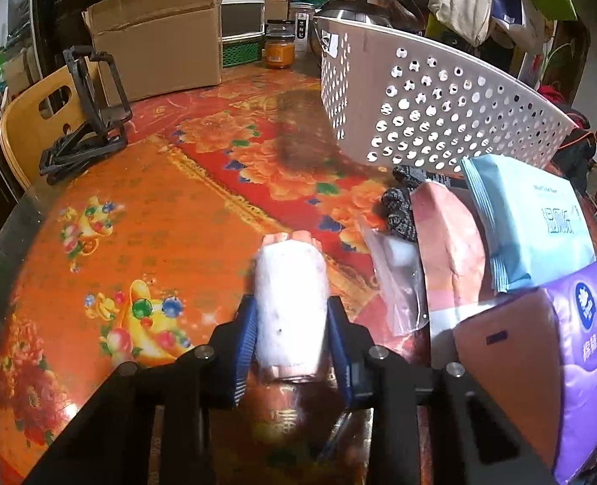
Input: Where along the depth axis is pixel (107,174), counting from the camera? Answer in centimetres.
Output: 20.1 centimeters
Input: camera to pixel (413,178) distance pls
Answer in centimetres.
Output: 19.4 centimeters
Input: What is the true 3D distance from pixel (423,268) to pixel (413,178)? Answer in centimetres.
Output: 9.0 centimeters
Input: Camera-to-pixel (481,237) range? Answer in centimetres.
Output: 12.8 centimeters
